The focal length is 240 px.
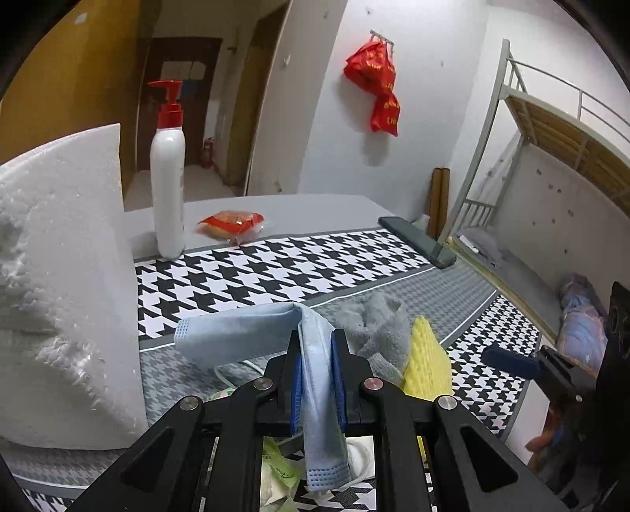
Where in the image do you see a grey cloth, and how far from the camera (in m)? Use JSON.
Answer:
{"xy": [374, 327], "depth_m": 0.179}

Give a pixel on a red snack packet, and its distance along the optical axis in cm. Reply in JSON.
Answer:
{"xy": [232, 222], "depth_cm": 29.8}

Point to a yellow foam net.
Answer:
(427,358)

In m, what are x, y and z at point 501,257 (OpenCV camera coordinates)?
(1.245, -0.110, 1.283)

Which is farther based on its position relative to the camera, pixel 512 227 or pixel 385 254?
pixel 512 227

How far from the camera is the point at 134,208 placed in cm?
175.8

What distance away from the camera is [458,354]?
0.23m

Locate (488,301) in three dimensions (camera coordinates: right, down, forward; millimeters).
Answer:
(291, 46, 335)

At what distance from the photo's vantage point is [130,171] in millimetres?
2181

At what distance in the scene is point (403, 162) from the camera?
5.392 feet

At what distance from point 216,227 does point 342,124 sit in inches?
48.80

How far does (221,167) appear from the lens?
264.0 cm

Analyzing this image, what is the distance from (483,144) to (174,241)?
1425mm

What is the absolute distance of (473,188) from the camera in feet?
6.01

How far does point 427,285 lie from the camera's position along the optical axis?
1.068 ft

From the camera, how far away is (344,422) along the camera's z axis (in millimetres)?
64

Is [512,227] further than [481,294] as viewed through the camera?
Yes

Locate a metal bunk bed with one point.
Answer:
[551,130]

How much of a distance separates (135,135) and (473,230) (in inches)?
158.35

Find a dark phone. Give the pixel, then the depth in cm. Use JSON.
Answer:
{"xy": [417, 241], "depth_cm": 41.4}

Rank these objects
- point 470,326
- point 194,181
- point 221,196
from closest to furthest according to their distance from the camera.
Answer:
point 470,326 → point 221,196 → point 194,181

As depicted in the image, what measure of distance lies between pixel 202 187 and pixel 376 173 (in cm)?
194.7

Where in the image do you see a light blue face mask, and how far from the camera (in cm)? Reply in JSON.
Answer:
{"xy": [252, 335], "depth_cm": 11.8}
